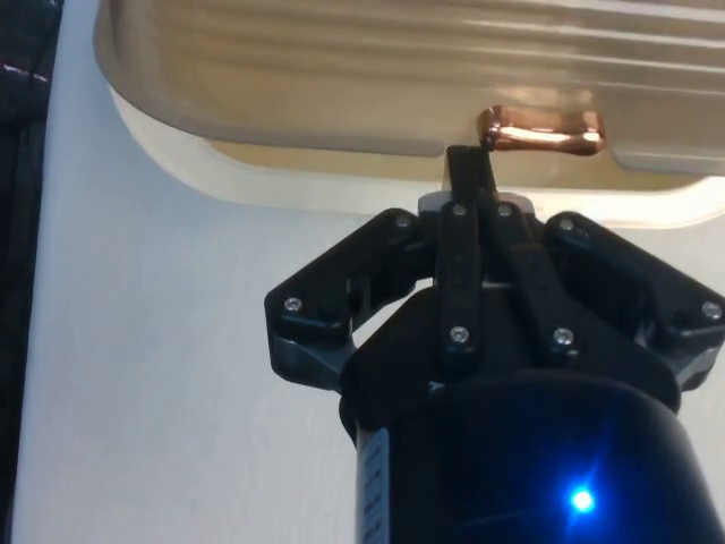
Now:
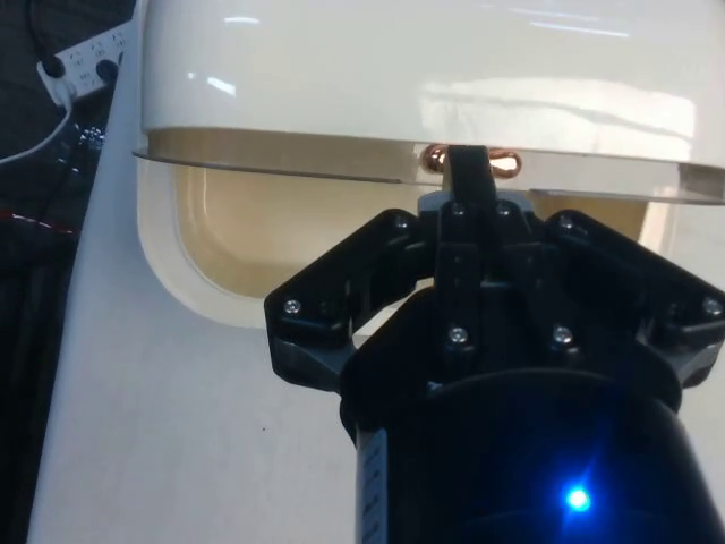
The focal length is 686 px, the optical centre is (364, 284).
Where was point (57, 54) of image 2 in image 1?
out of view
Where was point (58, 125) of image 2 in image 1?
out of view
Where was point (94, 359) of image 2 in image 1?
[77, 236]
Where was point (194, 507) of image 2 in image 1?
[200, 401]
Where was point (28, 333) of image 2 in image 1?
[28, 198]
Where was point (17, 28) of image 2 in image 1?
out of view
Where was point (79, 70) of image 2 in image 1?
out of view
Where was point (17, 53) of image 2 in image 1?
out of view
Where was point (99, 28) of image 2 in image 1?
out of view
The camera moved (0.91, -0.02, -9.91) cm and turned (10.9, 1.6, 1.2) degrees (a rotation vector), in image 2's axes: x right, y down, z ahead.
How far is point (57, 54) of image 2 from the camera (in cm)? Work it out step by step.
Match in image 1: out of view, so can't triangulate
Estimated depth ≈ 127.2 cm
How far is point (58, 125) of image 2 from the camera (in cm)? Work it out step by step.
Match in image 1: out of view, so can't triangulate
Estimated depth ≈ 130.7 cm
